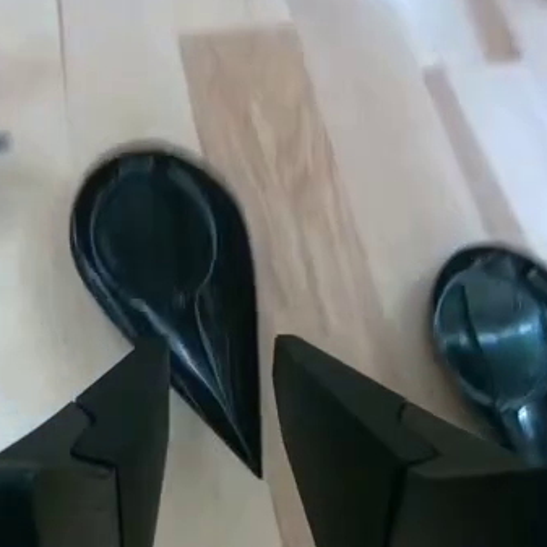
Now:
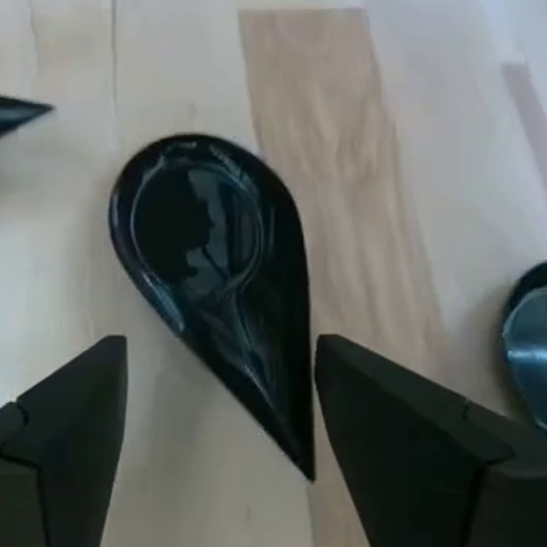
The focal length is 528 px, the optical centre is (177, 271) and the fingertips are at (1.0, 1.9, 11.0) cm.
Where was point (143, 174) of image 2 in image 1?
[98, 194]
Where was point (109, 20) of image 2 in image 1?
[58, 47]
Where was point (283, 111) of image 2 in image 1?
[225, 127]
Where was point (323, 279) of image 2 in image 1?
[270, 281]
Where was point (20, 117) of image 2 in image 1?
out of view
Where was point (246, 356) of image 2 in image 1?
[200, 362]
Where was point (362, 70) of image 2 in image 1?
[296, 83]
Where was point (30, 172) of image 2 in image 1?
out of view
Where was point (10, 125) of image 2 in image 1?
out of view
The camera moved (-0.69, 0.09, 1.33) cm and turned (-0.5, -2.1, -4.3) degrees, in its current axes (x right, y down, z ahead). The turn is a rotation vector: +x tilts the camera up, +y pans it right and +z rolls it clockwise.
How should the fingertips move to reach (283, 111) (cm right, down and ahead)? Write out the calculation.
Same point in image 1: (225, 127)
Lens distortion: small
With the camera's turn undone = (225, 127) rotated by (0.5, 2.1, 4.3) degrees = (256, 126)
Disparity in x = 256 - 283 = -27 px
Pixels from centre = 256 - 177 = 79 px
Depth = (focal length * move right - pixels from centre * move ahead) / disparity = (528 * (-0.69) - 79 * 1.33) / (-27) = (-364.32 - 105.07) / (-27) = -469.39 / (-27) = 17.4 cm
Right of the camera = (x - centre x) * depth / focal length = (283 - 177) * 17.4 / 528 = 3.5 cm
Down from the camera = (y - centre y) * depth / focal length = (111 - 271) * 17.4 / 528 = -5.3 cm
Offset = (right, down, depth) - fingertips = (3.5, -5.3, 17.4) - (1.0, 1.9, 11.0) = (2.5, -7.2, 6.4) cm
Is that point where the fingertips would close? no
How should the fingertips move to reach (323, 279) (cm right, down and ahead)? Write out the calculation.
Same point in image 1: (270, 281)
Lens distortion: small
With the camera's turn undone = (270, 281) rotated by (0.5, 2.1, 4.3) degrees = (289, 284)
Disparity in x = 289 - 323 = -34 px
Pixels from centre = 289 - 177 = 112 px
Depth = (focal length * move right - pixels from centre * move ahead) / disparity = (528 * (-0.69) - 112 * 1.33) / (-34) = (-364.32 - 148.96) / (-34) = -513.28 / (-34) = 15.1 cm
Right of the camera = (x - centre x) * depth / focal length = (323 - 177) * 15.1 / 528 = 4.2 cm
Down from the camera = (y - centre y) * depth / focal length = (279 - 271) * 15.1 / 528 = 0.2 cm
Offset = (right, down, depth) - fingertips = (4.2, 0.2, 15.1) - (1.0, 1.9, 11.0) = (3.2, -1.7, 4.1) cm
Is that point where the fingertips would close? no
